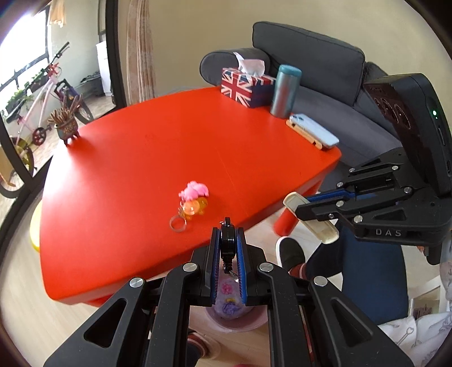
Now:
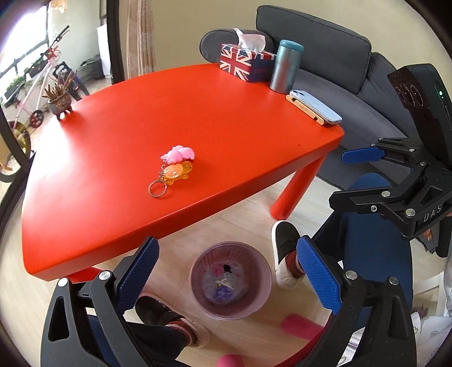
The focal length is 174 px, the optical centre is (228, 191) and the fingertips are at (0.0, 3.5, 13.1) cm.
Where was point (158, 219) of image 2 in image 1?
[181, 252]
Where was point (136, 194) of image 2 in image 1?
[157, 228]
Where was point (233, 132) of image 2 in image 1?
[240, 165]
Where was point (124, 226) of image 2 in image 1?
[149, 258]
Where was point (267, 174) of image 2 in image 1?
[273, 204]
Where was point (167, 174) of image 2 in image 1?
[185, 210]
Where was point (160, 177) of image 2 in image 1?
[179, 213]
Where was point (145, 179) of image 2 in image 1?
[165, 215]
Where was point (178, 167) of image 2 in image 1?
[195, 204]
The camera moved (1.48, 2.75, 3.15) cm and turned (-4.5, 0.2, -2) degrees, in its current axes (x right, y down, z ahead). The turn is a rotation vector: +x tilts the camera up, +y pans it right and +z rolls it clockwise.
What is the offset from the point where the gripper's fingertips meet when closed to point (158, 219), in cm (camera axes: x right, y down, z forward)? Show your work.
In image 1: (181, 252)
Lens distortion: small
Without the rotation = (181, 252) rotated by (4.5, -0.2, 2) degrees = (180, 235)
Disparity in x = 180 − 158 = 22 px
Pixels from centre = 180 − 228 = -48 px
Depth = (focal length × move right − pixels from centre × move ahead) / disparity = (174 × 1.48 − (-48) × 3.15) / 22 = (257.52 − (-151.2)) / 22 = 408.72 / 22 = 18.6 cm
Right of the camera ≈ -8.0 cm
Down from the camera ≈ 3.2 cm
Offset = (right, down, depth) − fingertips = (-8.0, 3.2, 18.6) − (0.0, 3.5, 13.1) = (-8.0, -0.3, 5.5) cm
Between the fingers? no
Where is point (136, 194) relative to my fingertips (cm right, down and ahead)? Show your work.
In image 1: (157, 228)
Lens distortion: too large to triangulate
Depth by eye ≈ 19.8 cm
Right of the camera ≈ -11.6 cm
Down from the camera ≈ 0.4 cm
Offset = (right, down, depth) − fingertips = (-11.6, 0.4, 19.8) − (0.0, 3.5, 13.1) = (-11.6, -3.1, 6.7) cm
Between the fingers? no
